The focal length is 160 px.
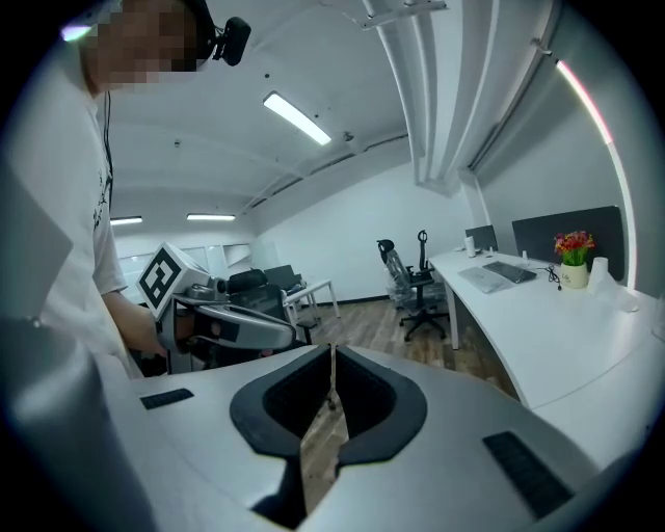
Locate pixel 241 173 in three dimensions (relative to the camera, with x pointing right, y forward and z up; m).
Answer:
(-1.899, 2.683, 2.004)

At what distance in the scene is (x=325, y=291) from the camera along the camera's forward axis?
3.74 metres

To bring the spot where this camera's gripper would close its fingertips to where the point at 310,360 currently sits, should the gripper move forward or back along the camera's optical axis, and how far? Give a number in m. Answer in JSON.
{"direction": "back", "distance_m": 0.020}

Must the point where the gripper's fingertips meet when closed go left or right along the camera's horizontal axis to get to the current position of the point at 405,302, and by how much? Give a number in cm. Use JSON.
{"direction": "right", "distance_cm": 77.1}

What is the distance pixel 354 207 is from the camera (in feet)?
9.96

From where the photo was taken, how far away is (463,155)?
1.22 metres

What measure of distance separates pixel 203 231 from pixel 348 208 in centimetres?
355.1

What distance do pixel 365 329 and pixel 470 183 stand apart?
7.987 ft

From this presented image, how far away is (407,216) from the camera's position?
2.61 m

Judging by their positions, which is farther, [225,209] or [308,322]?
[225,209]

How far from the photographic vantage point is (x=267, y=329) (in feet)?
0.49

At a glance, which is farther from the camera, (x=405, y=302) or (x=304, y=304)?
(x=304, y=304)

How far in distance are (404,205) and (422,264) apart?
3.991 feet

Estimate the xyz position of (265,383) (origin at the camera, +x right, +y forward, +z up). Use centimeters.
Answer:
(-2.9, 5.6, -4.9)

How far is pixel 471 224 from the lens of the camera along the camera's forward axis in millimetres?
1682

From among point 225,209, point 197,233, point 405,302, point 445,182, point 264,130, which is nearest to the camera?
point 405,302

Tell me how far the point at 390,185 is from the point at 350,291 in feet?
7.51

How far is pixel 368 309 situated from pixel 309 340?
1855 millimetres

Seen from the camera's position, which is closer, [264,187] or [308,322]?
[308,322]

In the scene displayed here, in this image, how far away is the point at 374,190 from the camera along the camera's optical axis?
2807mm

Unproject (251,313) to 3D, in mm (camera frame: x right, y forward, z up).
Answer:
(-111, 196, -59)

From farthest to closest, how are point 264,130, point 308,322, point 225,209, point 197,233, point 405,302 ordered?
point 225,209 → point 197,233 → point 264,130 → point 405,302 → point 308,322

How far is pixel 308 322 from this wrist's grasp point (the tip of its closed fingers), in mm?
1186

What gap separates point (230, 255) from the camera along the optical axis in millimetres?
3866

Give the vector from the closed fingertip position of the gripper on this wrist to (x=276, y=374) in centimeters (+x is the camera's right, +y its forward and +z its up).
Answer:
(-2.0, -4.2, 0.3)

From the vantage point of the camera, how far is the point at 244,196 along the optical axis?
12.840 ft

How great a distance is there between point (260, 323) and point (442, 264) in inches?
66.68
